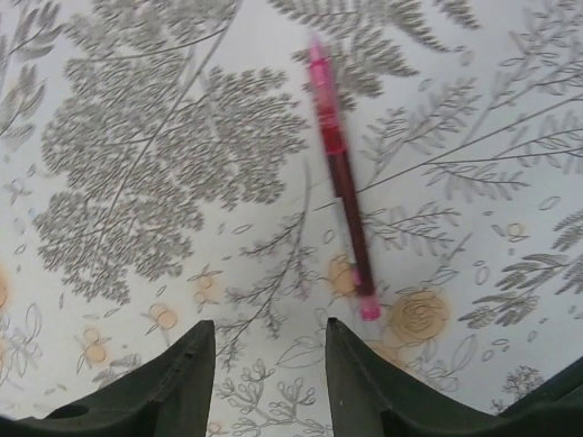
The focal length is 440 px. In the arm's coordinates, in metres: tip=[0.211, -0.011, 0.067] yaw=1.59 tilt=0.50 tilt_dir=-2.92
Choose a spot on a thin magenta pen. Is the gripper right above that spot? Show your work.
Thin magenta pen: pixel (322, 81)
Going straight down, the gripper lands at: (286, 268)
Offset right in the image ≈ 0.014 m
Offset up in the image ≈ 0.080 m
Image right, in the arm's axes = (cos(yaw), sin(yaw)) = (cos(1.59), sin(1.59)) = (-0.019, 1.000)
Image up, in the arm's axes = (-sin(yaw), cos(yaw)) = (-1.000, -0.019)
Move = offset right × image right + offset up × image up = 0.014 × (-0.019, 1.000) + 0.080 × (-1.000, -0.019) = (-0.080, 0.012) m
Target = tip + move = (0.211, -0.011) + (-0.080, 0.012) = (0.131, 0.001) m
Distance to move = √((-0.080)² + 0.012²) = 0.081 m
Lined up (within 0.02 m)? 0.081 ≥ 0.02, so no
